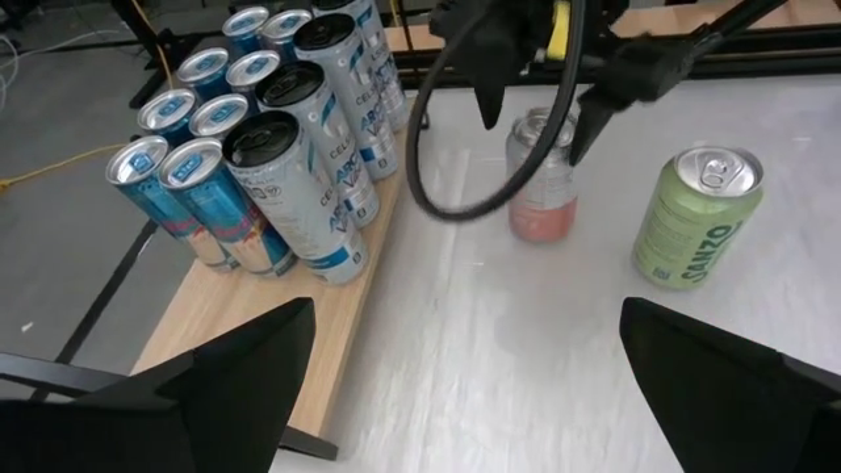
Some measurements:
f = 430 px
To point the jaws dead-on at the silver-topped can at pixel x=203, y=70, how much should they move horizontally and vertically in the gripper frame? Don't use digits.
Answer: Left: twenty-two centimetres, up: seven centimetres.
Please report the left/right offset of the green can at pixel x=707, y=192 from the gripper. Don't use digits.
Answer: Right: eighteen centimetres.
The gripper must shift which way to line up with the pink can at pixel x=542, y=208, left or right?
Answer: Right.
